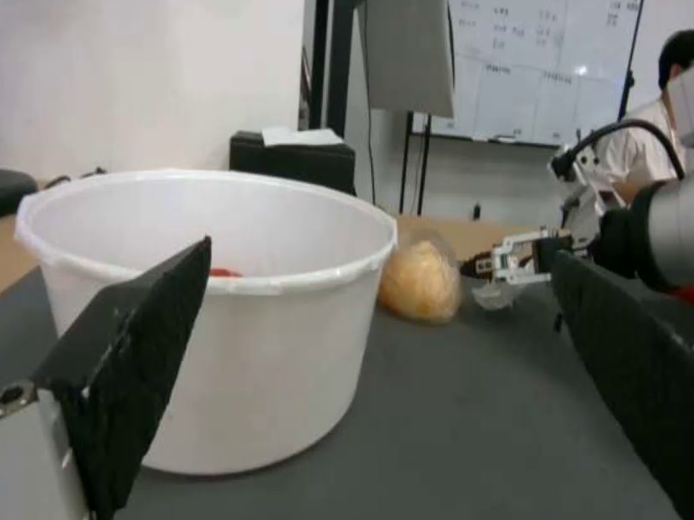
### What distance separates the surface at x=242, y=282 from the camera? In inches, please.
7.0 in.

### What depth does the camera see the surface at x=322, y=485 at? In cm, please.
23.1 cm.

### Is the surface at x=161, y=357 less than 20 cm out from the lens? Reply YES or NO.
YES.

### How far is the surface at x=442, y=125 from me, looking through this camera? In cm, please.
276.7 cm.

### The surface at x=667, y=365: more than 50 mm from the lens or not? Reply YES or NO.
YES.

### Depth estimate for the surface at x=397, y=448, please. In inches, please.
10.3 in.

